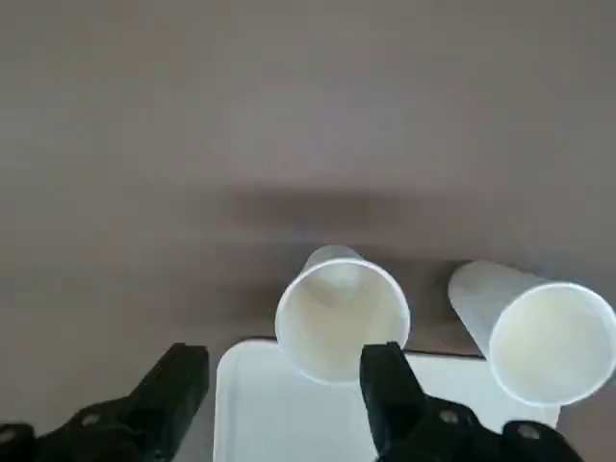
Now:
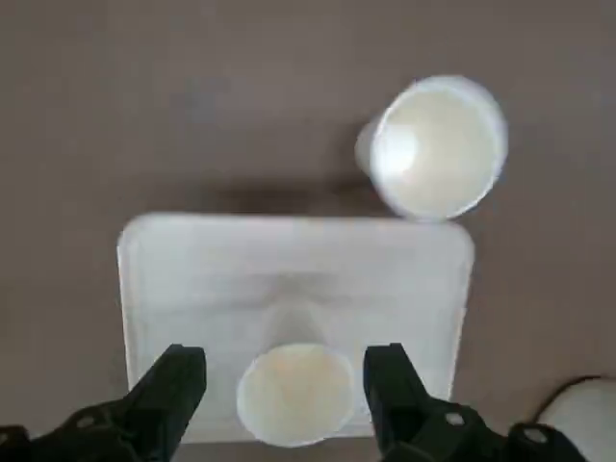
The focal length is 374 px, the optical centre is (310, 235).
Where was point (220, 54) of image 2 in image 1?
[327, 210]
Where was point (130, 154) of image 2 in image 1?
[238, 291]
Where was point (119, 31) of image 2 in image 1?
[242, 189]
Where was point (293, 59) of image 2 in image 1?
[391, 216]
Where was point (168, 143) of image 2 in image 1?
[273, 283]
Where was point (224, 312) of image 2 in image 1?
[307, 435]
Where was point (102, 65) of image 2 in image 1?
[224, 216]
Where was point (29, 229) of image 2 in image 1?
[144, 348]
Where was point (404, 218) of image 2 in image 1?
[486, 360]
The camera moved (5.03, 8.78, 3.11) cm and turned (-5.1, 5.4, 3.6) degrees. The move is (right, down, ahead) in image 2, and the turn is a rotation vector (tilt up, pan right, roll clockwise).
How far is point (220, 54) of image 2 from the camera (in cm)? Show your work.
In image 1: (327, 210)
Lens distortion: small
Corrected for the turn = (327, 210) rotated by (5.1, -5.4, -3.6) degrees = (289, 176)
Disparity in y = 176 - 54 = 122 px
Pixels from centre = 176 - 235 = -59 px
Depth = (focal length × move down - pixels from centre × move ahead) / disparity = (374 × 8.78 - (-59) × 3.11) / 122 = (3283.72 - (-183.49)) / 122 = 3467.21 / 122 = 28.4 cm
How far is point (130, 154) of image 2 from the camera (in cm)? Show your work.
In image 1: (238, 291)
Lens distortion: small
Corrected for the turn = (238, 291) rotated by (5.1, -5.4, -3.6) degrees = (204, 264)
Disparity in y = 264 - 154 = 110 px
Pixels from centre = 264 - 235 = 29 px
Depth = (focal length × move down - pixels from centre × move ahead) / disparity = (374 × 8.78 - 29 × 3.11) / 110 = (3283.72 - 90.19) / 110 = 3193.53 / 110 = 29.0 cm
